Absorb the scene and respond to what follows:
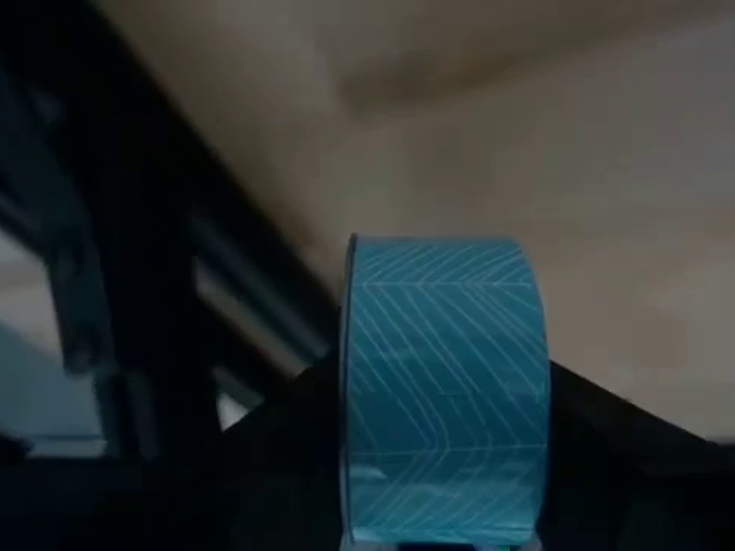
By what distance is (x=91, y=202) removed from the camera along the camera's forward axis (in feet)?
0.32

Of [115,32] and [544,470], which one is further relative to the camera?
[115,32]

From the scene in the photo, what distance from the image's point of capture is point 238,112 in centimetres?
11.9

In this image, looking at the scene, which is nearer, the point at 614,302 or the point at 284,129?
the point at 284,129

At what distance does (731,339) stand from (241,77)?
170 millimetres

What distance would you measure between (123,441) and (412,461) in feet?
0.22

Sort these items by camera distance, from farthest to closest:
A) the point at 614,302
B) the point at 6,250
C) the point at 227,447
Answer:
the point at 6,250 > the point at 614,302 > the point at 227,447

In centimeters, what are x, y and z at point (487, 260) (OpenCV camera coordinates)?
(2.2, -0.3, 9.0)

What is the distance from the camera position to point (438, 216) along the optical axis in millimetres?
136

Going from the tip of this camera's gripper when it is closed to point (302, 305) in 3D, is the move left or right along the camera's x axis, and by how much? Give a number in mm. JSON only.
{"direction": "left", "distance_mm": 35}

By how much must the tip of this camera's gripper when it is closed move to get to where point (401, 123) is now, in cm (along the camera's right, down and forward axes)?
(-0.7, -5.6, 0.7)

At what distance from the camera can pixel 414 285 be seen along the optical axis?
0.282 ft

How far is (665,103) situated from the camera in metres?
0.10

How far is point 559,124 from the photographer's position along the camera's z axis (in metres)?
0.11

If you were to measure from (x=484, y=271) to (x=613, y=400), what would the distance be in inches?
1.16

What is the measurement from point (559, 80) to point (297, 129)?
0.06 meters

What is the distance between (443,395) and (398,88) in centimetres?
6.8

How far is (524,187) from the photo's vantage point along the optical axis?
0.12 meters

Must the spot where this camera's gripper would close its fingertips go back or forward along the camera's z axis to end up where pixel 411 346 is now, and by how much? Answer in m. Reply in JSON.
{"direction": "back", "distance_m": 0.029}

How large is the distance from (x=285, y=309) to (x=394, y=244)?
0.196 ft

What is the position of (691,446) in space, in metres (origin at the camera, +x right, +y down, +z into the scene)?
(0.042, 0.022, 0.061)

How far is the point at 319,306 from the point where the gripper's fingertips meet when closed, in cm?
5.7

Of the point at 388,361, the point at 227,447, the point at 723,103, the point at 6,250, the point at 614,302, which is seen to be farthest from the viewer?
the point at 6,250

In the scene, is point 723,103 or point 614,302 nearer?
point 723,103

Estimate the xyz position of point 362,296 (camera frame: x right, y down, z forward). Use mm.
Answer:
(-1, 4, 85)

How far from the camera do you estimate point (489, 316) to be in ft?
0.27

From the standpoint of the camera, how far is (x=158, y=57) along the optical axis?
0.366ft
